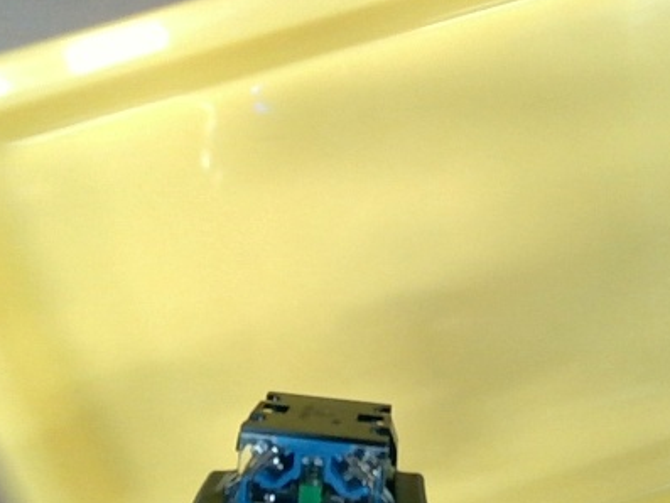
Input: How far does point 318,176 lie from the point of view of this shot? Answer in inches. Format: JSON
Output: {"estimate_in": 9.4}
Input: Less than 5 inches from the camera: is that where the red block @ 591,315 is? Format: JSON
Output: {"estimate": null}
